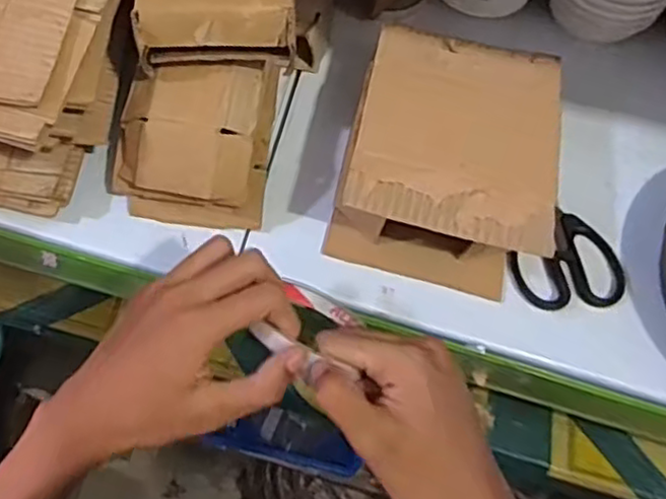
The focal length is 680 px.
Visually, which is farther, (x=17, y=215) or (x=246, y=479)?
(x=246, y=479)

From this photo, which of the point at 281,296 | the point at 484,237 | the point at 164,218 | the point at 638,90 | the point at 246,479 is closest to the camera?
the point at 281,296

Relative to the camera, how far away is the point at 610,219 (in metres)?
0.56

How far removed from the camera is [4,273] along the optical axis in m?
0.62

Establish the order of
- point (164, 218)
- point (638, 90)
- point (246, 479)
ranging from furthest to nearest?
1. point (246, 479)
2. point (638, 90)
3. point (164, 218)

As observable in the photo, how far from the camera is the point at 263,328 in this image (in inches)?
14.85

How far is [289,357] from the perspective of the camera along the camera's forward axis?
1.182 feet

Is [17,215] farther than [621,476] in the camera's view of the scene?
No

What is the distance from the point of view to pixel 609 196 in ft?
1.86

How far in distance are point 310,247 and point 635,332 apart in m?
0.23

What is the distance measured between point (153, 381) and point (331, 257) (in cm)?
19.5

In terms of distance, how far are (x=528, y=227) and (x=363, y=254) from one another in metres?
0.12

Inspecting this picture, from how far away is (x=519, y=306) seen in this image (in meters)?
0.52

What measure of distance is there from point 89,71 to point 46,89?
1.82 inches

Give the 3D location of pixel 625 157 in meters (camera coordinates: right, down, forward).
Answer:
(0.226, -0.076, 0.583)

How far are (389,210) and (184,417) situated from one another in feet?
0.59

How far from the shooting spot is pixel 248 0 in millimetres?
411

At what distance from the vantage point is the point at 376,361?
37.4cm

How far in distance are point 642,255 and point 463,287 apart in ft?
0.45

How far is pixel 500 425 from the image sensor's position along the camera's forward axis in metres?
0.63

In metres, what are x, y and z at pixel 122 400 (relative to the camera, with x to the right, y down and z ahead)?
(-0.109, 0.078, 0.349)

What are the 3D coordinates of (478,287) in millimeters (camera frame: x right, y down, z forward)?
(99, 24, 515)

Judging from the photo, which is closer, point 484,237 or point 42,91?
point 42,91
